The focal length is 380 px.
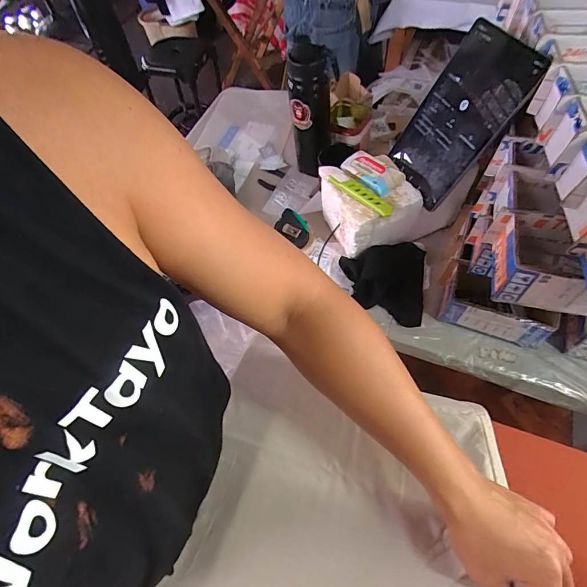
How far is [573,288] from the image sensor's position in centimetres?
42.8

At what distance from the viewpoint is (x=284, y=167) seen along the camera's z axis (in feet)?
2.856

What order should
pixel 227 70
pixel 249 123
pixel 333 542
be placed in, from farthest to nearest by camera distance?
pixel 227 70 > pixel 249 123 > pixel 333 542

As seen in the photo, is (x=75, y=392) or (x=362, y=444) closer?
(x=75, y=392)

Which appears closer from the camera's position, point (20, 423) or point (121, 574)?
point (20, 423)

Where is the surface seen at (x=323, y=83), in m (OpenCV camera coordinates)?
(0.057, -0.397, 0.709)

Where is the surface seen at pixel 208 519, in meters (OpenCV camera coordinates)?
(-0.095, 0.251, 0.418)

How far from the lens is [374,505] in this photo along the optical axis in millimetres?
403

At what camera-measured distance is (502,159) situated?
1.848 feet

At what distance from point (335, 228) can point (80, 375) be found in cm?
59.3

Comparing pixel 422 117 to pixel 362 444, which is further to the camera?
pixel 422 117

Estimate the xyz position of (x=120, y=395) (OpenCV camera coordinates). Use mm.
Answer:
(-101, 59, 219)

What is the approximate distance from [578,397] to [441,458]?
16.06 inches

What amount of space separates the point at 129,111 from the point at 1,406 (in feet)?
0.555

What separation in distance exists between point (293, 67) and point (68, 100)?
1.847 feet

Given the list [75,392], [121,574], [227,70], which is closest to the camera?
[75,392]

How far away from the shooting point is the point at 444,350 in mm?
627

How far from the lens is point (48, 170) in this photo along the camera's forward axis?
187mm

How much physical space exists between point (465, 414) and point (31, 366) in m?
0.430

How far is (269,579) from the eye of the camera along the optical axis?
38.0 cm

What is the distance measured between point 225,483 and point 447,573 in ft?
0.802

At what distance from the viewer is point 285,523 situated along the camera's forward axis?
0.402m

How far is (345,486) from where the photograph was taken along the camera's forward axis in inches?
16.31
